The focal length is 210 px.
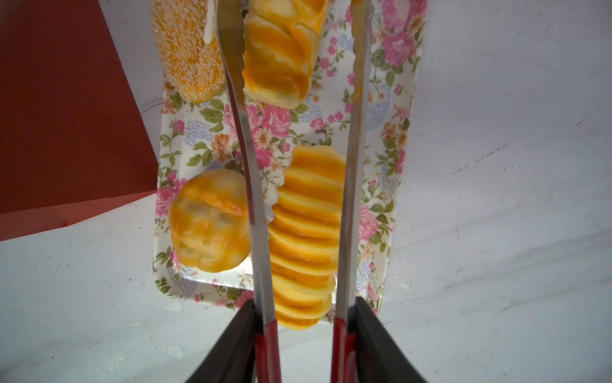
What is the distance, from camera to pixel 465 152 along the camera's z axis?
0.646 feet

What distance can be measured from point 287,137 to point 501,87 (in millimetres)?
196

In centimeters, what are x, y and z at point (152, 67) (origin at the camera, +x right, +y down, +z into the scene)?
(-14.3, -10.6, 20.4)

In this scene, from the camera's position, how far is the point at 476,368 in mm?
213

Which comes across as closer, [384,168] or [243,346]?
[243,346]

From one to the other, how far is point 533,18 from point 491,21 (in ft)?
0.113

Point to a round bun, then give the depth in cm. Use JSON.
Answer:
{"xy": [208, 221], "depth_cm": 16.2}

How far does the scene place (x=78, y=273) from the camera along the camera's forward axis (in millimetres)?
225

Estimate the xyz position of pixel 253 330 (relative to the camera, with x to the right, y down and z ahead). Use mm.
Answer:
(-18, 50, 81)

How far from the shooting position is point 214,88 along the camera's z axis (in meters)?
0.178

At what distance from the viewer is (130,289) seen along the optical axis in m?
0.224

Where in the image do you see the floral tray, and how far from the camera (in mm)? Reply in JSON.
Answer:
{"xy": [390, 132], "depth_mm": 196}

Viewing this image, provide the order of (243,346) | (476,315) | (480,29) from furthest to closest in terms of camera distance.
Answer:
(476,315), (480,29), (243,346)

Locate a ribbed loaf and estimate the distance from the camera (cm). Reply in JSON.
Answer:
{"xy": [307, 231], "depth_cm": 16.5}

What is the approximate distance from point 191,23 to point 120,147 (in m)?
0.112

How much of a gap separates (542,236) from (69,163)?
1.274 feet

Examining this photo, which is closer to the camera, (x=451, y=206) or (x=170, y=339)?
(x=451, y=206)

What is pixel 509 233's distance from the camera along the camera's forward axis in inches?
7.92

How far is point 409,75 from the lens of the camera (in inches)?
7.28

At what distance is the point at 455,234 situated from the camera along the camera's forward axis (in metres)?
0.204

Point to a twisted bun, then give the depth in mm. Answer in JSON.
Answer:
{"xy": [282, 56], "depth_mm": 150}

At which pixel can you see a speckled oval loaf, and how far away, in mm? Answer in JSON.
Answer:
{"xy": [186, 49], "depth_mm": 154}
